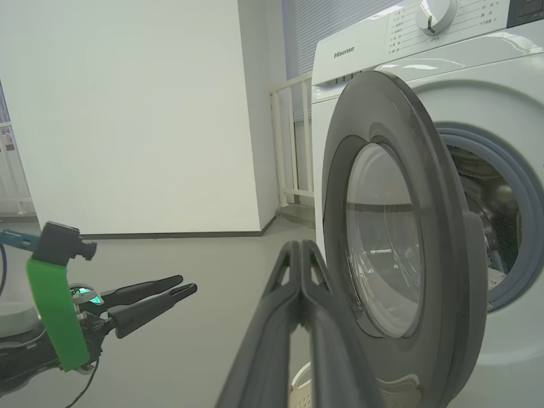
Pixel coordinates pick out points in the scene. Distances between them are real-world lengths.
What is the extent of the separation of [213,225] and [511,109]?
1.666m

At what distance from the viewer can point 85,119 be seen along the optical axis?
180.5 centimetres

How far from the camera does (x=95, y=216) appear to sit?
198.2cm

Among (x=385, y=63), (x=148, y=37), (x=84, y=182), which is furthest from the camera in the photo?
(x=84, y=182)

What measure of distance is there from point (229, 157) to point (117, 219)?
36.04 inches

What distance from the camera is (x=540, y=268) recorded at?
0.339 m

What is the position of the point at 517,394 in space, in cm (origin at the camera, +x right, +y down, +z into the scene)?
(36.9, 28.9, 37.7)

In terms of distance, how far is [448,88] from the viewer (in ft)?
1.257

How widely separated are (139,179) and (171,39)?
0.880 metres

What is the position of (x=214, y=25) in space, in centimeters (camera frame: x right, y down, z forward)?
(-31.8, -98.9, 153.1)

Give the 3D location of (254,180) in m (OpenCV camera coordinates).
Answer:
(-0.110, -0.148, 1.741)

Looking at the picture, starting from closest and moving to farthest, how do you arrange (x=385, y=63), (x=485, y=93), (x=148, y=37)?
(x=485, y=93)
(x=385, y=63)
(x=148, y=37)

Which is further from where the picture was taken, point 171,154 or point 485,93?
point 171,154

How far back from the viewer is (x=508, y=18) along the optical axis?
304mm

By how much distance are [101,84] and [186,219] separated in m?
0.968

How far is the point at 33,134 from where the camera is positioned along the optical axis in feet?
6.127

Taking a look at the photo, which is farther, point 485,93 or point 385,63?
point 385,63

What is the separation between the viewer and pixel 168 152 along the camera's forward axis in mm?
1805

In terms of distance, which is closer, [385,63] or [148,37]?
[385,63]

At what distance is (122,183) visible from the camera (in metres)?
1.895

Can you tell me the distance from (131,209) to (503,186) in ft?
6.592

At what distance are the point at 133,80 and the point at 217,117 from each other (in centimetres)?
55.7

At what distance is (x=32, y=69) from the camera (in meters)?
1.732
